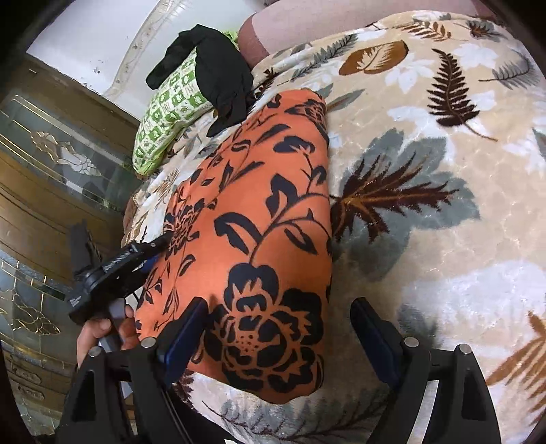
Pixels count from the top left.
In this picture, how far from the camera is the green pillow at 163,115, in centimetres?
46.5

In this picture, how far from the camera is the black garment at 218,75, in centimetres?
38.2

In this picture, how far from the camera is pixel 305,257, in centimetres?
12.0

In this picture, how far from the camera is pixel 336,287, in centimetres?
14.6

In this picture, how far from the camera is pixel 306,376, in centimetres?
9.7

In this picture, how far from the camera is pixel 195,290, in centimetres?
12.6

